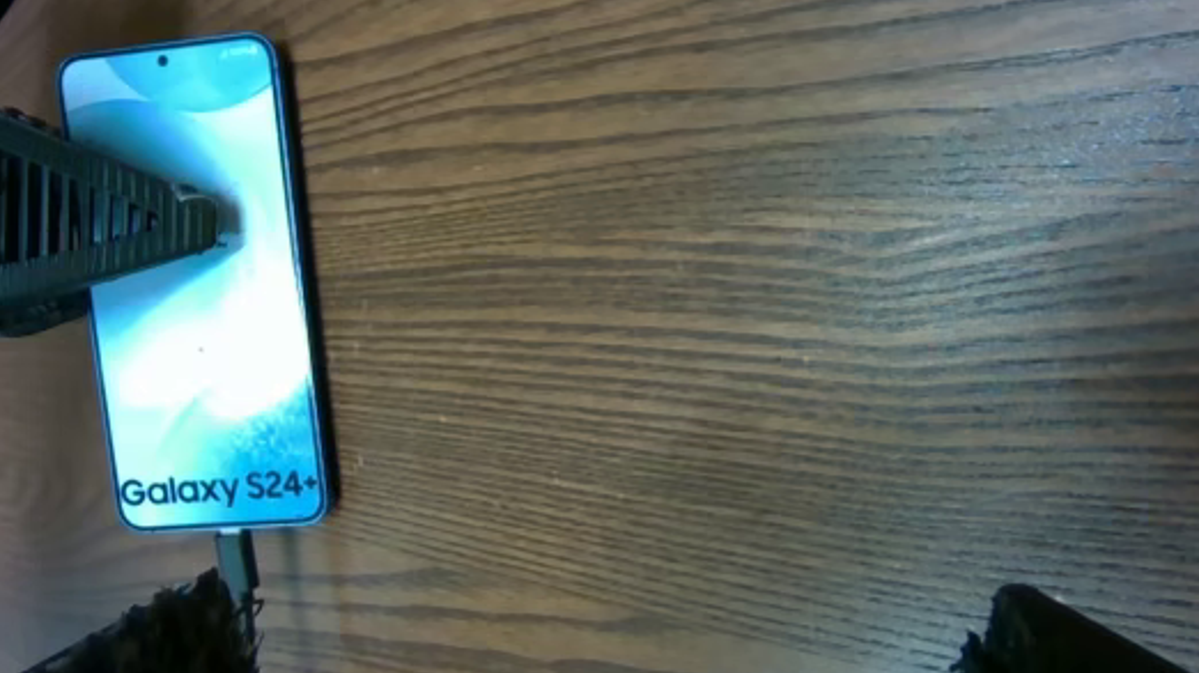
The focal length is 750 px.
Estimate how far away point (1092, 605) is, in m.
0.133
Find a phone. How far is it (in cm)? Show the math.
Location: (207, 350)
Endpoints: (167, 45), (231, 527)
Apparent size = √((231 - 167)² + (527 - 45)²) = 486 px
Physical size ≈ 15.9 cm
Distance from the camera = focal length × physical size / apparent size = 750 × 15.9 / 486 = 24.5 cm
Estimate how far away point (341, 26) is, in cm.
22.2
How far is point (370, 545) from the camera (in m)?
0.247
